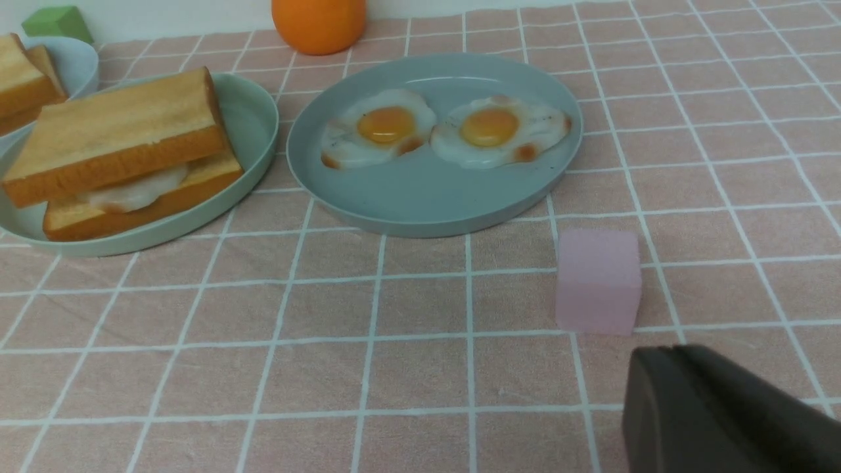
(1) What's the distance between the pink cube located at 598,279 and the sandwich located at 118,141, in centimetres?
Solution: Roughly 28cm in a straight line.
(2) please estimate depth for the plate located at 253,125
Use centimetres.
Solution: About 42cm from the camera.
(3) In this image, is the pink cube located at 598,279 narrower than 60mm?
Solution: Yes
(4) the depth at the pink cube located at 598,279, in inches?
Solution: The pink cube located at 598,279 sits about 10in away.
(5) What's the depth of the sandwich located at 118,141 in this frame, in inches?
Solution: Roughly 14in.
